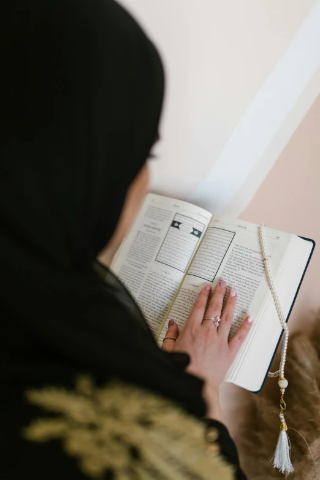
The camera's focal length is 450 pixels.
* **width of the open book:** 10 in
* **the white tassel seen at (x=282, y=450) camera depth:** 24 in
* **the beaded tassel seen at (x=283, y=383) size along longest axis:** 13 in
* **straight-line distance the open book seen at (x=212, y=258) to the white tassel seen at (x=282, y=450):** 11 in
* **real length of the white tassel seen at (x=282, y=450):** 3 in
